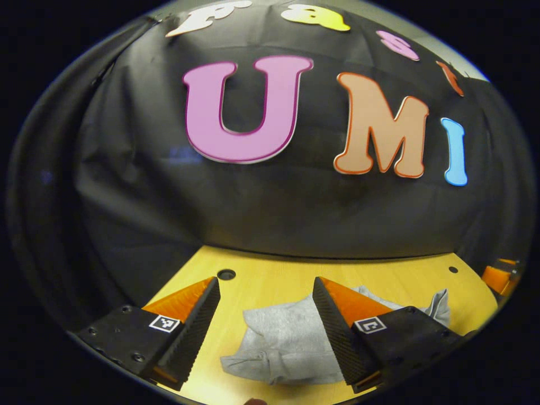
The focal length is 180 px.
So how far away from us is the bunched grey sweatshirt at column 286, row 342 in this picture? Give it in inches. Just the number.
9.8
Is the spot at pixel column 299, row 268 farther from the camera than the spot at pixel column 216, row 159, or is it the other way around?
spot at pixel column 299, row 268
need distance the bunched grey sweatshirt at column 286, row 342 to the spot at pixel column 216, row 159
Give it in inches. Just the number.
18.6
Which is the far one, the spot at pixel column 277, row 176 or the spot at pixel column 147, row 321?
spot at pixel column 277, row 176
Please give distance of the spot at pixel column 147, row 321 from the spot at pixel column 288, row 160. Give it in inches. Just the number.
15.5
